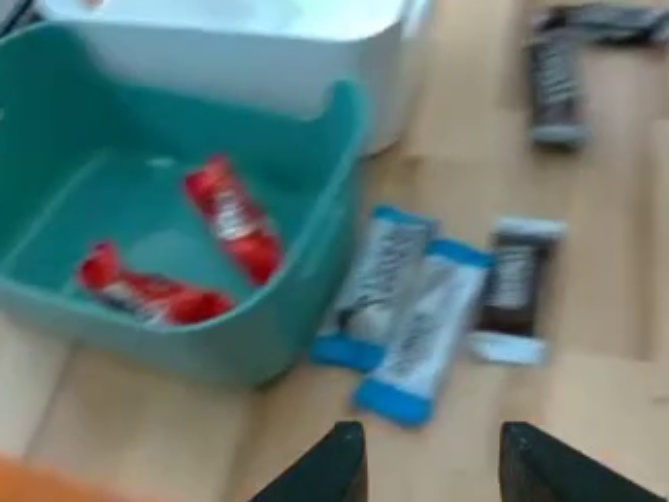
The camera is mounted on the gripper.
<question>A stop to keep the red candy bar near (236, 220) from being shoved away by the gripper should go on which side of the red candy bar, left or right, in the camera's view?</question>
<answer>left</answer>
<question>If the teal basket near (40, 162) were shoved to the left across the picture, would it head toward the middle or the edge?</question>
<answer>the edge</answer>
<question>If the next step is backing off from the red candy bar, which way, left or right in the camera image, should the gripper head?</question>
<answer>right</answer>
